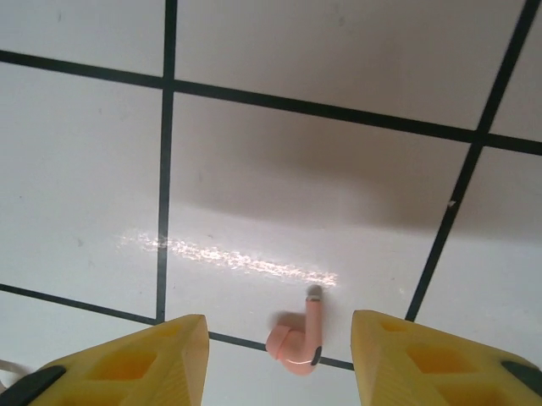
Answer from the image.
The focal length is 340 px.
If the white tile at (x=80, y=151) slid into the pink earbud at (x=298, y=350), which way would the pink earbud at (x=298, y=350) get knocked from the camera's view, left or right? right
A person facing the same way as the camera: which side of the white tile at (x=80, y=151) is the pink earbud at (x=298, y=350) on for them, left or right? right
Viewed upside down, would the white tile at (x=80, y=151) look lower in the photo than the pink earbud at (x=298, y=350)? yes
